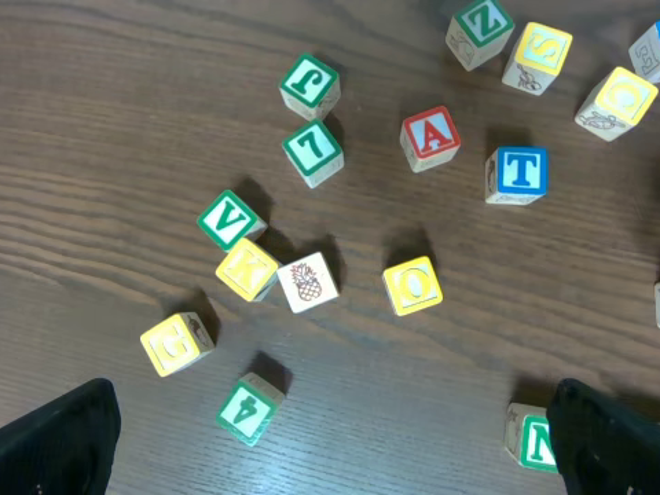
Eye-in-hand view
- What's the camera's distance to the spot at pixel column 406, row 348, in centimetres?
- 29.9 cm
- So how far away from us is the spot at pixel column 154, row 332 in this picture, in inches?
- 11.1 in
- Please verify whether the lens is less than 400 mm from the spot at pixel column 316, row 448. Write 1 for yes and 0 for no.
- 1
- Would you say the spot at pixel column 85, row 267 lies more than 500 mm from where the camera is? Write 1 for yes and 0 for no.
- 0
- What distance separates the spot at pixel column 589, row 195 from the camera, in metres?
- 0.303 m
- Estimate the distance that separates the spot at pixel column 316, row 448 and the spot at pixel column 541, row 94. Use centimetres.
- 28.7 cm
